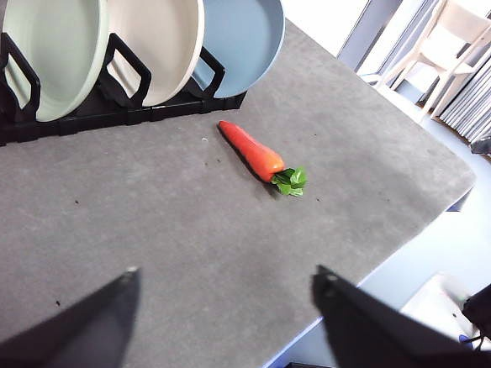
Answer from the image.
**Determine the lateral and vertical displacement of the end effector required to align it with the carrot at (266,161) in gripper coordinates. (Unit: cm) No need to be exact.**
5cm to the right, 7cm down

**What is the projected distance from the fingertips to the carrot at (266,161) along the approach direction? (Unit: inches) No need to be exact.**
Approximately 17in

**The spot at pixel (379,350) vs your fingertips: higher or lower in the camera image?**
Lower

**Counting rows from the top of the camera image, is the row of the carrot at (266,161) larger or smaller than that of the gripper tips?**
Smaller

